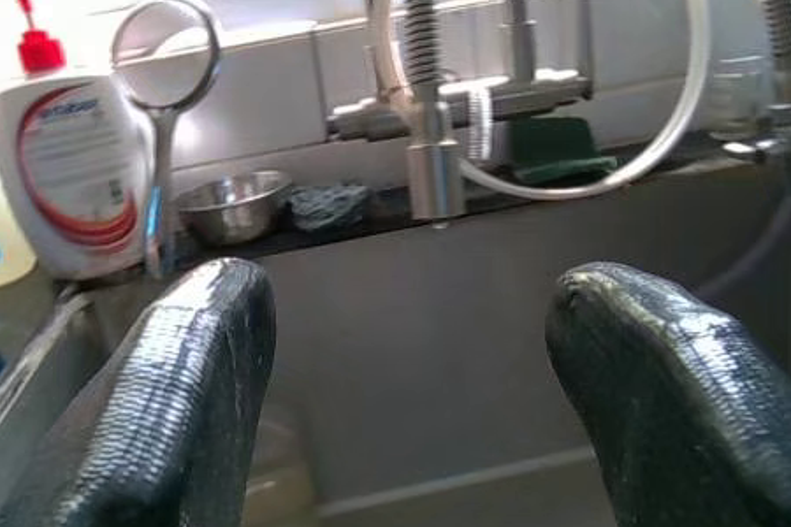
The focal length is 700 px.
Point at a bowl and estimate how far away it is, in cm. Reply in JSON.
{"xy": [231, 211], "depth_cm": 46.7}
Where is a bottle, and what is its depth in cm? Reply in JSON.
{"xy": [71, 137], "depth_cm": 44.4}
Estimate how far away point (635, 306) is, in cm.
8.0
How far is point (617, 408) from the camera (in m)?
0.083
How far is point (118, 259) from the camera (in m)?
0.462
